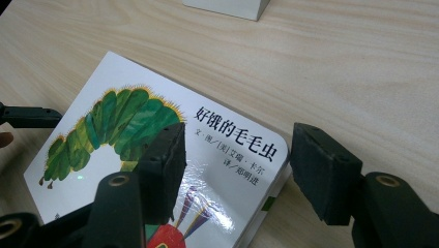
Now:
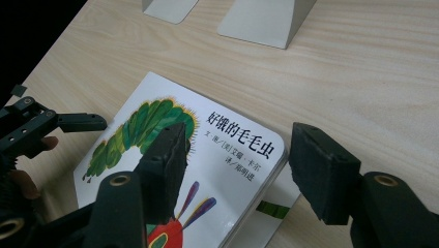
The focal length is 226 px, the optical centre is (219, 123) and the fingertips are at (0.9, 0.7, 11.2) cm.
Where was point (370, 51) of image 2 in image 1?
[349, 22]
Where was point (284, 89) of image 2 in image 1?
[254, 66]
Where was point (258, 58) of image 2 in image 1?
[227, 31]
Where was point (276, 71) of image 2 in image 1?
[247, 46]
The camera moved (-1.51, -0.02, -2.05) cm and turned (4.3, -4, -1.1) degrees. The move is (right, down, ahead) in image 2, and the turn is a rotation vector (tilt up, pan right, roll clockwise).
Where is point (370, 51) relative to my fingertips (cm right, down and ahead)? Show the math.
In image 1: (349, 22)
Lens distortion: small
Without the rotation = (349, 22) rotated by (-4.3, 4, 1.1) degrees = (368, 40)
Shift in y = 40 - 51 = -11 px
Pixels from centre = 40 - 123 = -83 px
Depth = (focal length * move down - pixels from centre * move ahead) / shift = (226 * (-0.02) - (-83) * (-2.05)) / (-11) = (-4.52 - 170.15) / (-11) = -174.67 / (-11) = 15.9 cm
Right of the camera ~ 10.8 cm
Down from the camera ~ -5.2 cm
Offset = (right, down, depth) - fingertips = (10.8, -5.2, 15.9) - (0.9, 0.7, 11.2) = (9.9, -5.9, 4.7) cm
Is that point where the fingertips would close? no
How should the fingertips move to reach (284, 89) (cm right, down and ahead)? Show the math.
In image 1: (254, 66)
Lens distortion: small
Without the rotation = (254, 66) rotated by (-4.3, 4, 1.1) degrees = (271, 84)
Shift in x = 271 - 284 = -13 px
Pixels from centre = 271 - 219 = 52 px
Depth = (focal length * move right - pixels from centre * move ahead) / shift = (226 * (-1.51) - 52 * (-2.05)) / (-13) = (-341.26 - (-106.6)) / (-13) = -234.66 / (-13) = 18.1 cm
Right of the camera = (x - centre x) * depth / focal length = (284 - 219) * 18.1 / 226 = 5.2 cm
Down from the camera = (y - centre y) * depth / focal length = (89 - 123) * 18.1 / 226 = -2.7 cm
Offset = (right, down, depth) - fingertips = (5.2, -2.7, 18.1) - (0.9, 0.7, 11.2) = (4.3, -3.4, 6.9) cm
Is that point where the fingertips would close? no
